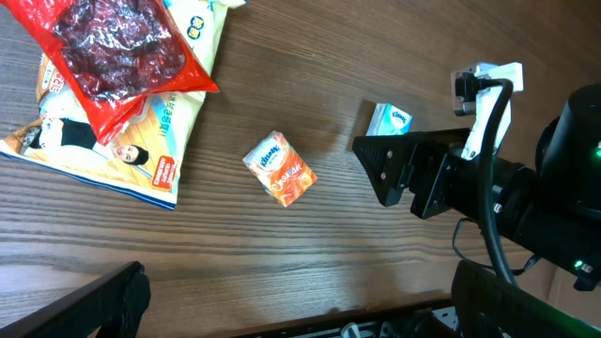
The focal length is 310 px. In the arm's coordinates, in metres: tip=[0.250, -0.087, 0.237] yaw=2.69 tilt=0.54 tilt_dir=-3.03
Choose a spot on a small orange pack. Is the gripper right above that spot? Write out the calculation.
Small orange pack: at (274, 162)
Where the gripper would land: (187, 162)
Offset right in the image ≈ 0.085 m
Offset up in the image ≈ -0.001 m
Image right, in the arm's axes = (cos(yaw), sin(yaw)) = (cos(2.69), sin(2.69)) = (-0.900, 0.436)
Image up, in the arm's axes = (-sin(yaw), cos(yaw)) = (-0.436, -0.900)
Move = offset right * image right + offset up * image up = 0.085 * (-0.900, 0.436) + (-0.001) * (-0.436, -0.900) = (-0.076, 0.038) m
Target = tip + move = (0.250, -0.087) + (-0.076, 0.038) = (0.174, -0.049) m
Length of the move = sqrt((-0.076)^2 + 0.038^2) = 0.085 m
Lined up (within 0.02 m)? 0.085 >= 0.02, so no
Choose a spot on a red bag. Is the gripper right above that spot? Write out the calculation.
Red bag: at (111, 41)
Where the gripper would land: (187, 162)
Offset right in the image ≈ -0.057 m
Offset up in the image ≈ 0.102 m
Image right, in the arm's axes = (cos(yaw), sin(yaw)) = (cos(2.69), sin(2.69)) = (-0.900, 0.436)
Image up, in the arm's axes = (-sin(yaw), cos(yaw)) = (-0.436, -0.900)
Move = offset right * image right + offset up * image up = -0.057 * (-0.900, 0.436) + 0.102 * (-0.436, -0.900) = (0.007, -0.117) m
Target = tip + move = (0.250, -0.087) + (0.007, -0.117) = (0.257, -0.204) m
Length of the move = sqrt(0.007^2 + (-0.117)^2) = 0.117 m
Lined up (within 0.02 m)? 0.117 >= 0.02, so no
